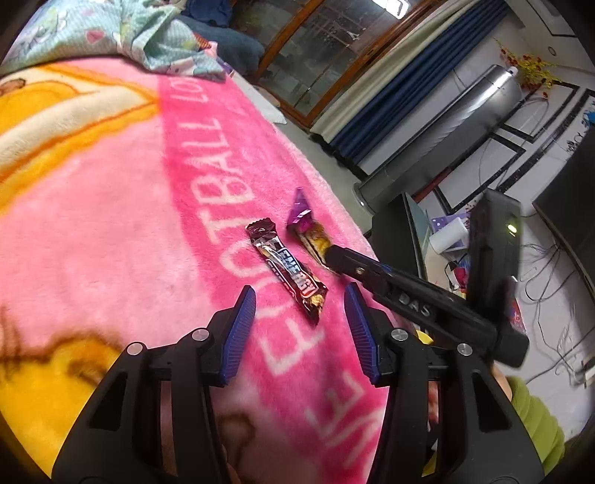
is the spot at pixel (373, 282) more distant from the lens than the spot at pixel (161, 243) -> Yes
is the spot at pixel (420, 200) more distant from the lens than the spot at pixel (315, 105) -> No
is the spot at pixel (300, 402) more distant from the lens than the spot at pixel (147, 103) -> No
